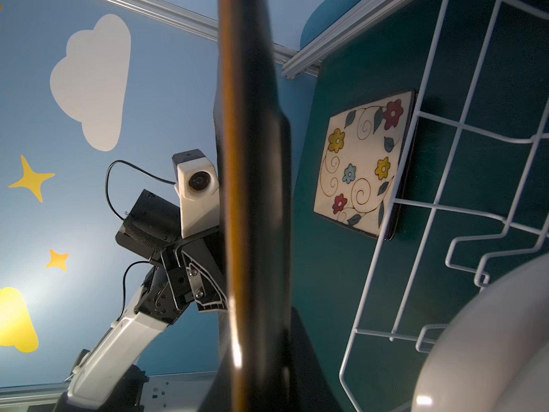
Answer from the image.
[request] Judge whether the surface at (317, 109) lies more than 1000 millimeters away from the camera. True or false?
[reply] false
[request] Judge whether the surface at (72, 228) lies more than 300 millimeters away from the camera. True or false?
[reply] true
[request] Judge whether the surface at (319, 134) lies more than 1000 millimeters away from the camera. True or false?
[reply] false
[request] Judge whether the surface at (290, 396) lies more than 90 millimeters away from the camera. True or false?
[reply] false
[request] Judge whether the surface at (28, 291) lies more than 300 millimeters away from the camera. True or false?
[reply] true
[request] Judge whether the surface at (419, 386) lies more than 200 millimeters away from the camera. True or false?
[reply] false
